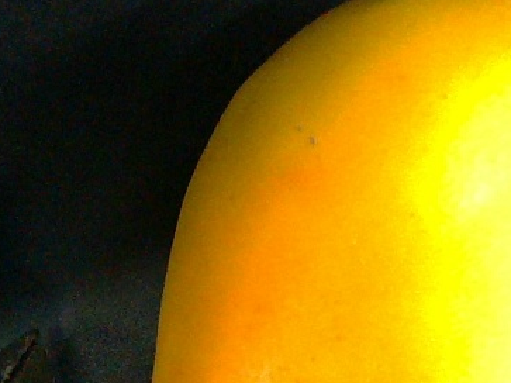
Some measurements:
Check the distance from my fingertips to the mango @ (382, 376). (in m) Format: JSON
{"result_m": 0.041}
